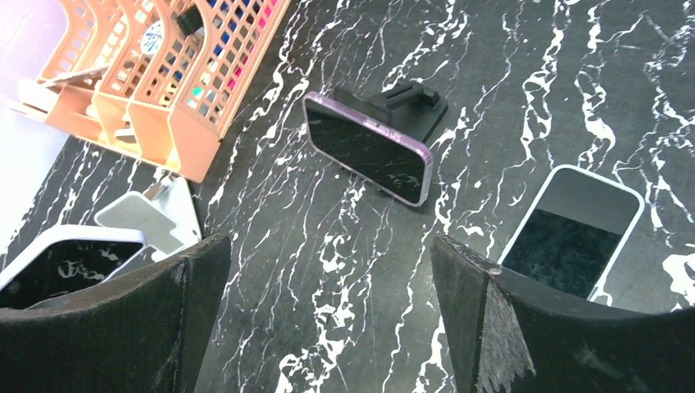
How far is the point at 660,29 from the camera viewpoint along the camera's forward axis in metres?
0.345

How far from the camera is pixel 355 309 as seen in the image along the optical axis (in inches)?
14.20

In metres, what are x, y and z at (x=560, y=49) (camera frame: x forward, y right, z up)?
(0.373, 0.225, 0.160)

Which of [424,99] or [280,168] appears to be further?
[280,168]

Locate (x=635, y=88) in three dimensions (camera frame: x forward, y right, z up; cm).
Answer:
(33.5, 27.5, 10.7)

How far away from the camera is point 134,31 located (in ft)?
1.662

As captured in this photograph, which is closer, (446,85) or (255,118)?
(446,85)

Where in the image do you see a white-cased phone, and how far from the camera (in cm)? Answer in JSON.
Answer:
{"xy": [574, 229], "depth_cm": 31.5}

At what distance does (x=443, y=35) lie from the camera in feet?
1.405

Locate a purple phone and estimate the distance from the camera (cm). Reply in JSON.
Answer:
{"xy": [367, 147], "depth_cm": 34.0}

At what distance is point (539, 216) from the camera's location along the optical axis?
328 mm

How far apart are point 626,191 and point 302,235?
1.038ft

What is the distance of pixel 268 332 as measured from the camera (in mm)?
385

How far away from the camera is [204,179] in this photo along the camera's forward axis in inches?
19.16

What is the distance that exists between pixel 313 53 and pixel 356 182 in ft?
0.694

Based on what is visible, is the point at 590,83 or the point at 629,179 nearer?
the point at 629,179

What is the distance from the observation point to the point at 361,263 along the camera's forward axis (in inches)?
14.70

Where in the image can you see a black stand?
(410,102)

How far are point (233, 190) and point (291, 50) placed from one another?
0.218 metres

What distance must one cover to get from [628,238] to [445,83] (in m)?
0.236
